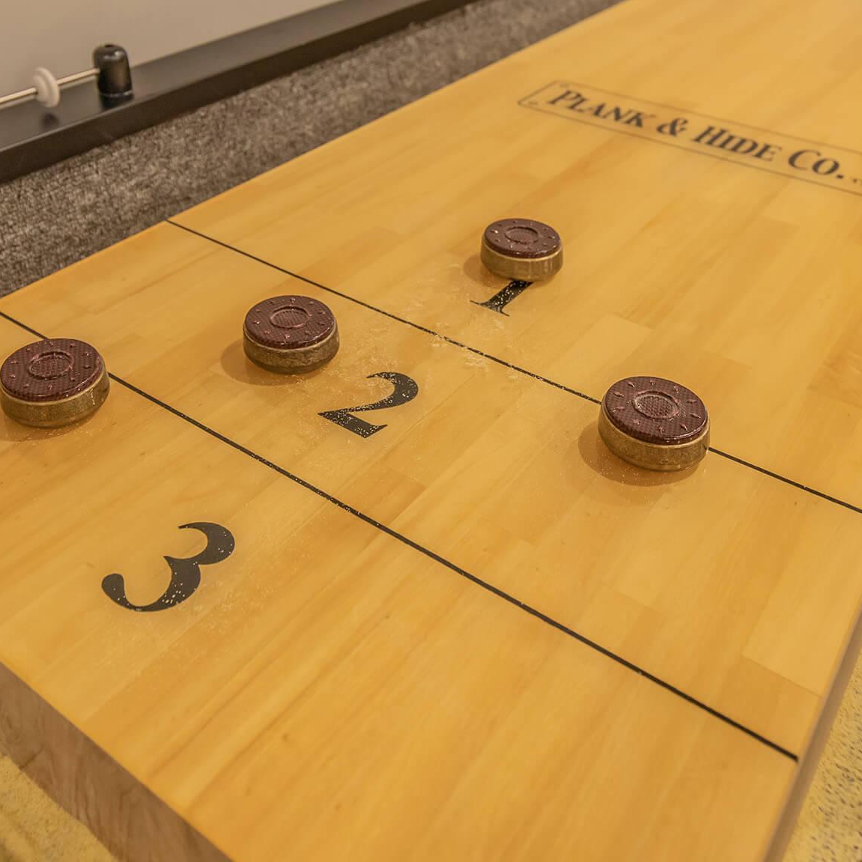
Width of the shuffleboard puck at (654, 422) please.
(A) 16.8 cm
(B) 11.8 cm
(C) 5.7 cm
(D) 8.2 cm
(C) 5.7 cm
How far into the scene is the shuffleboard puck at (654, 422), counting from the camera?
(A) 30.5 cm
(B) 87.5 cm
(C) 61.6 cm
(D) 43.4 cm
(C) 61.6 cm
